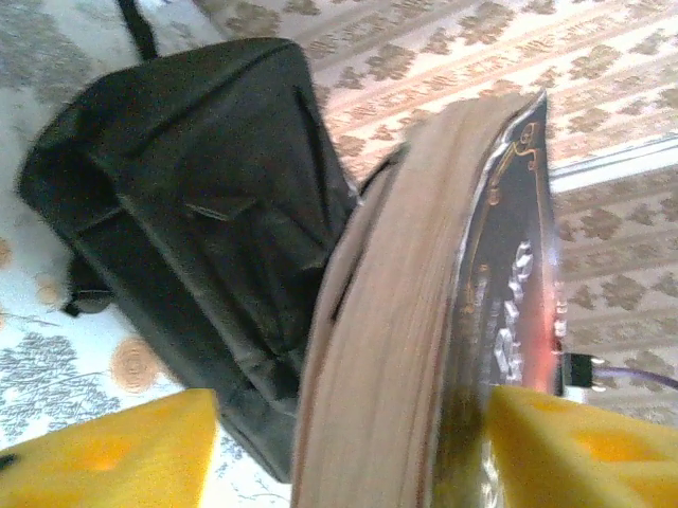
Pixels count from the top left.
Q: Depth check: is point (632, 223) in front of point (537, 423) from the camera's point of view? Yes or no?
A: No
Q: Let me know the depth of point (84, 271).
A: Approx. 246 mm
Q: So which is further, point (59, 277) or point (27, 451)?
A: Point (59, 277)
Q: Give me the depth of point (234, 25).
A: Approx. 528 mm
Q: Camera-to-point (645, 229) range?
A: Approx. 772 mm
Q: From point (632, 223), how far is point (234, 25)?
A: Approx. 780 mm
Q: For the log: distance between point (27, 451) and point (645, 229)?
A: Approx. 946 mm
